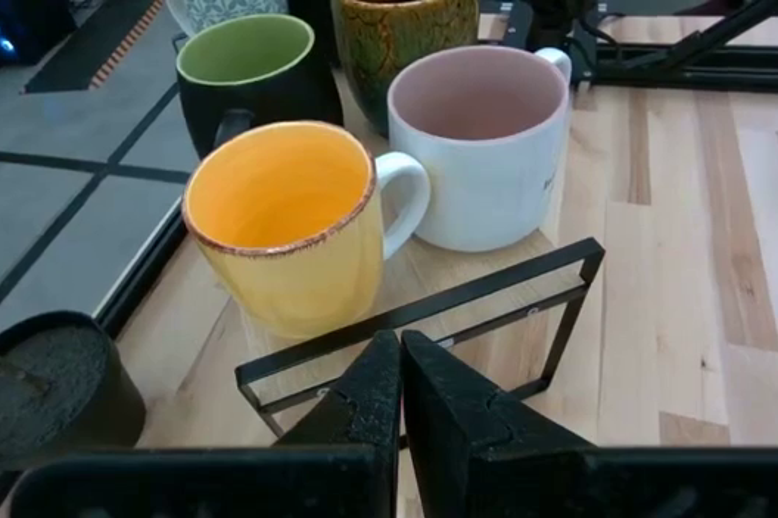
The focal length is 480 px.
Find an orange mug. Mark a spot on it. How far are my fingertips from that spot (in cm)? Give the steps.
Where the fingertips would meet: pixel (399, 351), depth ≈ 11.0 cm
Orange mug: pixel (285, 228), depth ≈ 26.4 cm
Forward = object depth − fingertip depth = 26.4 − 11.0 = 15.4 cm
Right of the fingertips ≈ -4.9 cm
Down from the fingertips ≈ -4.1 cm
Straight-line distance = √(forward² + right² + down²) = √(15.4² + (-4.9)² + (-4.1)²) = 16.7 cm
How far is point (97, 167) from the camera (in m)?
2.40
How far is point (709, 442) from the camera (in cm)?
35.7
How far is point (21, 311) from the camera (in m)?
1.81
